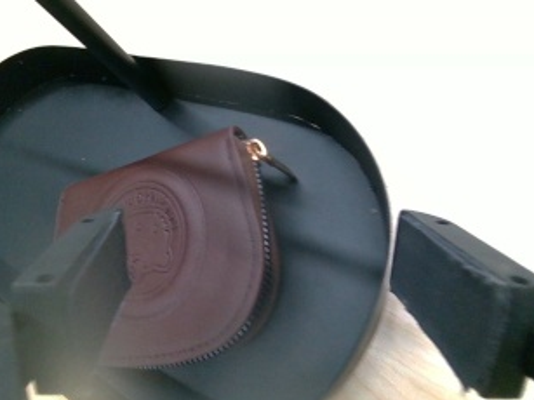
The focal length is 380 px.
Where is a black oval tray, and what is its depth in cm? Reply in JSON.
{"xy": [357, 164], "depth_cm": 16.2}
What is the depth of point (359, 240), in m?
0.151
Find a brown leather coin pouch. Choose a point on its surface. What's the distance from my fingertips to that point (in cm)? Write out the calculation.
Where the fingertips would meet: pixel (255, 230), depth ≈ 11.2 cm
Brown leather coin pouch: pixel (188, 253), depth ≈ 14.3 cm
Ahead = object depth − fingertip depth = 14.3 − 11.2 = 3.1 cm
Right of the fingertips ≈ -2.3 cm
Down from the fingertips ≈ 1.0 cm
Straight-line distance = √(ahead² + right² + down²) = √(3.1² + (-2.3)² + 1.0²) = 4.0 cm
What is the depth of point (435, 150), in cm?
15.5
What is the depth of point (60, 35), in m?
0.295
